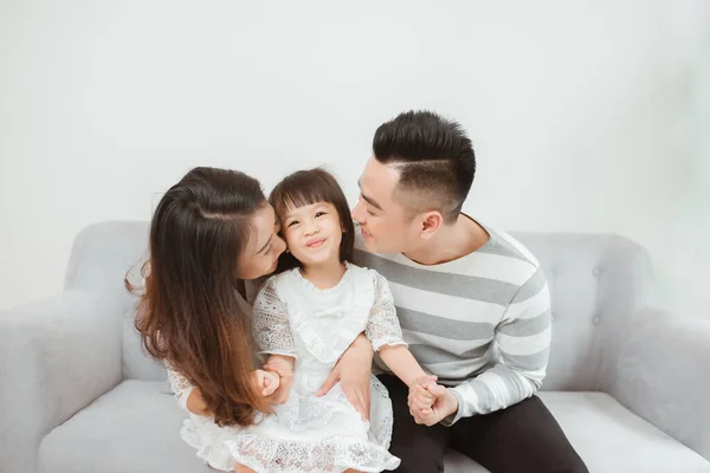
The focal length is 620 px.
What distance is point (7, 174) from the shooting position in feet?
7.54

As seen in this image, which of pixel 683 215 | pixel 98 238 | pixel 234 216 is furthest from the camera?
pixel 683 215

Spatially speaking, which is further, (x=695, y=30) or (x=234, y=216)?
(x=695, y=30)

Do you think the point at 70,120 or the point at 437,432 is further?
the point at 70,120

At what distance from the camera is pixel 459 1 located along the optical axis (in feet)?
7.09

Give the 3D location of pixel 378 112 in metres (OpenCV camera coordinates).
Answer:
(0.08, -0.44, 2.20)

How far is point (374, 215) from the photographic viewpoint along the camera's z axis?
153 centimetres

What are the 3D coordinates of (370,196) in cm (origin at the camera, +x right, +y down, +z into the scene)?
(4, -10, 152)

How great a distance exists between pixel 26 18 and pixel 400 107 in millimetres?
1358

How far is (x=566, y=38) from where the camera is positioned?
2195mm

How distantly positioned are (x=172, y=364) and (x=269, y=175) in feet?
3.23

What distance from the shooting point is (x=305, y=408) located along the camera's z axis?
1417 mm

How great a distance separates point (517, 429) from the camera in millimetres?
1523

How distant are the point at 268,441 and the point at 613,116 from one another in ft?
5.58

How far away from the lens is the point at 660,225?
7.77 ft

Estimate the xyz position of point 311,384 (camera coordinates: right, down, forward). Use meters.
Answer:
(-0.10, 0.36, 1.49)

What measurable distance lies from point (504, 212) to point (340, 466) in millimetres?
1279

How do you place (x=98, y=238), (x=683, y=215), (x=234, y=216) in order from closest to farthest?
(x=234, y=216) → (x=98, y=238) → (x=683, y=215)

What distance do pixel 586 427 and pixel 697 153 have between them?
3.96 feet

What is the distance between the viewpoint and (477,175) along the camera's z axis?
2.25 meters

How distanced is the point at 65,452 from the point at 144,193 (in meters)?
1.03

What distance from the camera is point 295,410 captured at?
1401 mm

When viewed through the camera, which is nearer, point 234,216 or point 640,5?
point 234,216
